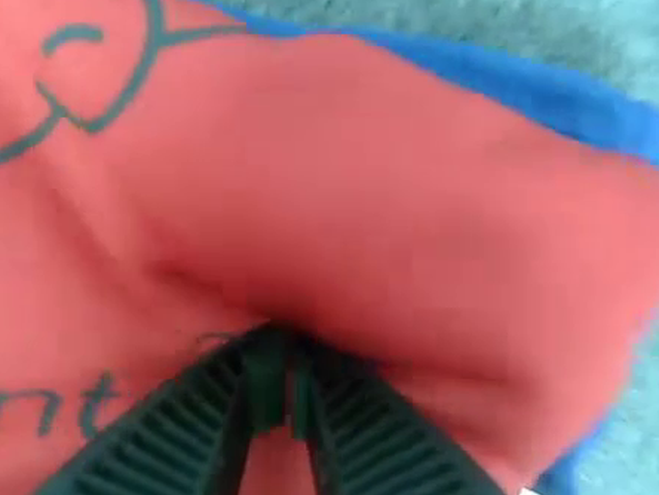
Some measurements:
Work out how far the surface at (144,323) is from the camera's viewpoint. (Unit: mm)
137 millimetres.
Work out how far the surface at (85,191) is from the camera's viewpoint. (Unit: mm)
127 millimetres.
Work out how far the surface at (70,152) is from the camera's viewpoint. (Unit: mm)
125 millimetres.
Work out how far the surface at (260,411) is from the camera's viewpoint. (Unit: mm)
123 millimetres.
